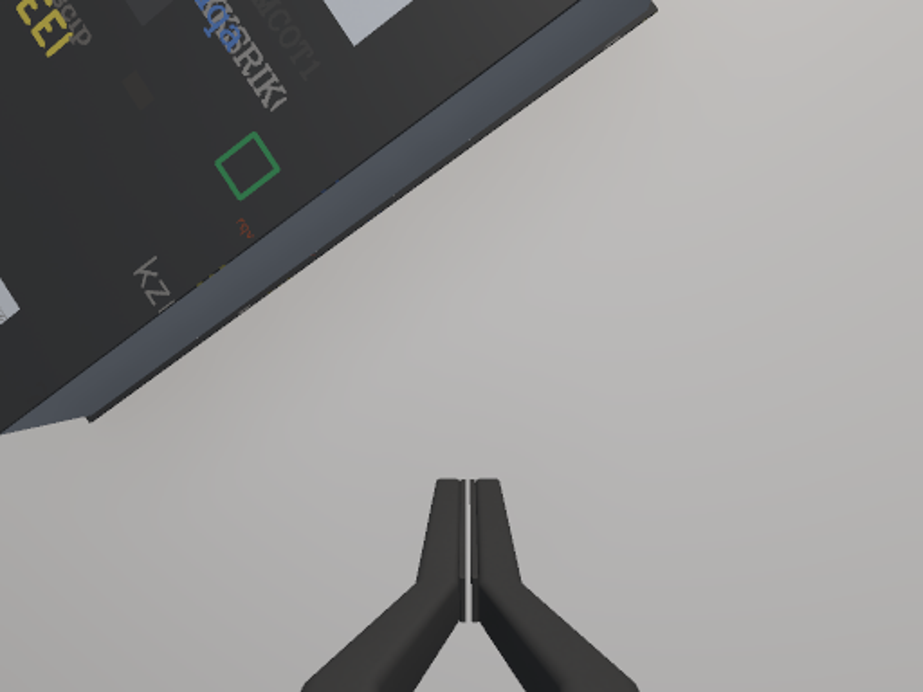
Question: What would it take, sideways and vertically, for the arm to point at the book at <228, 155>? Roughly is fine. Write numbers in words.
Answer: Left by five centimetres, up by seven centimetres.

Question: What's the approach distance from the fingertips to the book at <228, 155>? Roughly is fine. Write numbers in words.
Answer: Two centimetres.

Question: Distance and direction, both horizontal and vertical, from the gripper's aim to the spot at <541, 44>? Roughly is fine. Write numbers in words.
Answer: Right by two centimetres, up by nine centimetres.

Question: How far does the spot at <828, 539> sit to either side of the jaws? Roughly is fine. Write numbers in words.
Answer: Right by nine centimetres.

